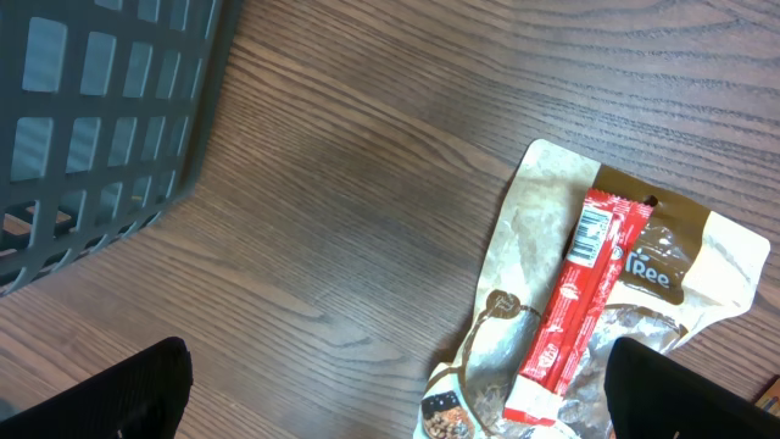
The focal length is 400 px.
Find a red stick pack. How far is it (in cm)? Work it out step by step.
Position in the image: (613, 218)
Edge pixels: (550, 300), (597, 320)
Apparent size = √((597 − 550)² + (320 − 300)²) = 51 px
Actual size ≈ 2.8 cm
Depth = focal length × actual size ÷ apparent size = 400 × 2.8 ÷ 51 = 22.0 cm
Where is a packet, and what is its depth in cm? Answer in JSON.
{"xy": [686, 284], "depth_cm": 23.0}
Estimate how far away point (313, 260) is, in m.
0.299
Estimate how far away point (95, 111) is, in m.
0.170
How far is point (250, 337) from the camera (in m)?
0.326
